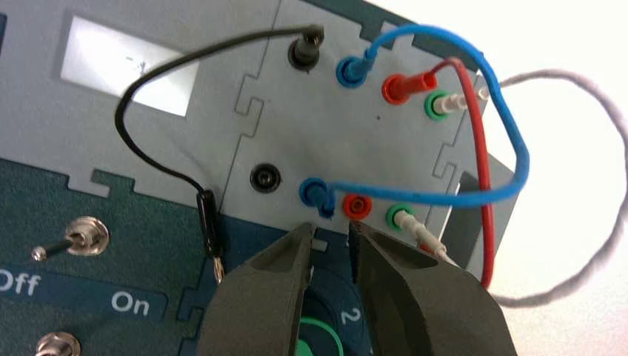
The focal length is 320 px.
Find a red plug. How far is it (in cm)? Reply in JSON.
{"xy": [400, 85], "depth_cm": 13.8}
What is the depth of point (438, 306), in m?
0.072
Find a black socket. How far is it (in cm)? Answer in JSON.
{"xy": [264, 173], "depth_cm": 14.3}
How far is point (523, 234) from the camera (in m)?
0.181
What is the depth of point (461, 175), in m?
0.160
